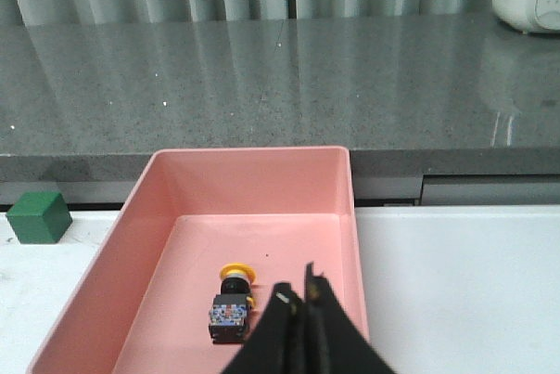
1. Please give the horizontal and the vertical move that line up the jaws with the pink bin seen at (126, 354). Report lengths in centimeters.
16.4 centimeters left, then 22.9 centimeters down
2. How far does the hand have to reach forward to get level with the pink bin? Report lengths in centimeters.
roughly 25.7 centimeters
